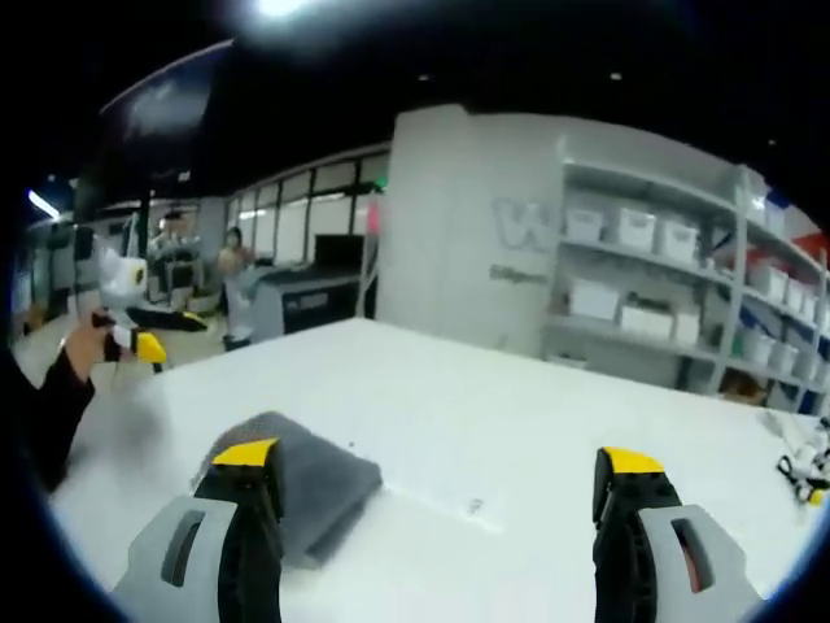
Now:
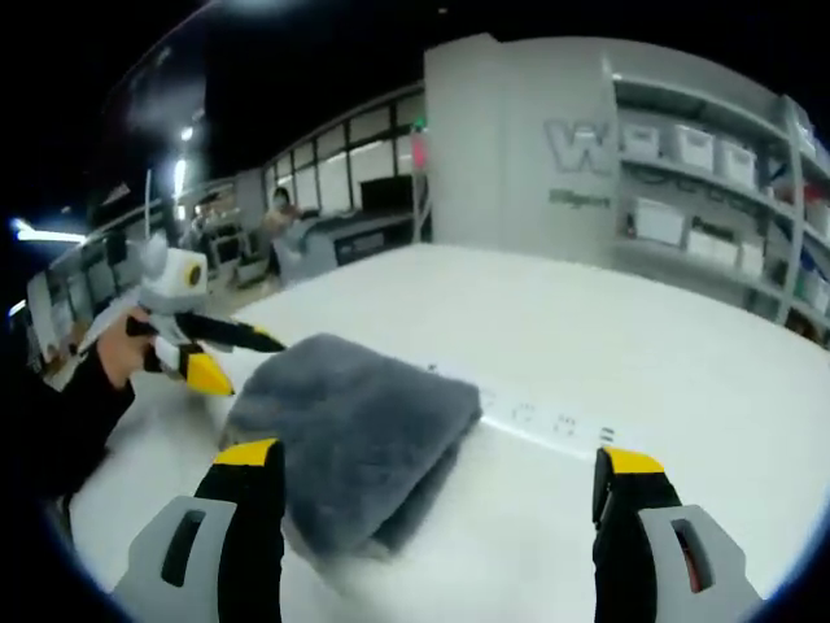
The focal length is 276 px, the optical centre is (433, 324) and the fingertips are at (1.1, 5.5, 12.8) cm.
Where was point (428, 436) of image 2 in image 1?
[343, 490]
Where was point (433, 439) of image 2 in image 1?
[347, 493]
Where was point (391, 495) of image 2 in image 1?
[317, 527]
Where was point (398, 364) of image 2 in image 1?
[323, 441]
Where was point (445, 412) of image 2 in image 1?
[355, 477]
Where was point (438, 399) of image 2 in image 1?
[351, 468]
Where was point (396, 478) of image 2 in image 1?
[320, 516]
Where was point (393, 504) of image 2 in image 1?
[318, 532]
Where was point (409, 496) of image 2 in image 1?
[329, 529]
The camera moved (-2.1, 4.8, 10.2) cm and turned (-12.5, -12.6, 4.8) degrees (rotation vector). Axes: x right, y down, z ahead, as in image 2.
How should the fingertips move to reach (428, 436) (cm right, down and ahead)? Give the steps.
Match in image 1: (343, 490)
Lens distortion: too large to triangulate
Depth by eye ≈ 17.0 cm
Right of the camera ≈ -0.3 cm
Down from the camera ≈ 7.4 cm
Offset = (right, down, depth) - fingertips = (-0.3, 7.4, 17.0) - (1.1, 5.5, 12.8) = (-1.4, 1.9, 4.2) cm
Would the fingertips close on that exact spot? no
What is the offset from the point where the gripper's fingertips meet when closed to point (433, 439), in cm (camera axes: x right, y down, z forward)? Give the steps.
Match in image 1: (347, 493)
Lens distortion: too large to triangulate
Depth by eye ≈ 17.0 cm
Right of the camera ≈ 0.0 cm
Down from the camera ≈ 7.6 cm
Offset = (right, down, depth) - fingertips = (0.0, 7.6, 17.0) - (1.1, 5.5, 12.8) = (-1.1, 2.1, 4.2) cm
Would the fingertips close on that exact spot? no
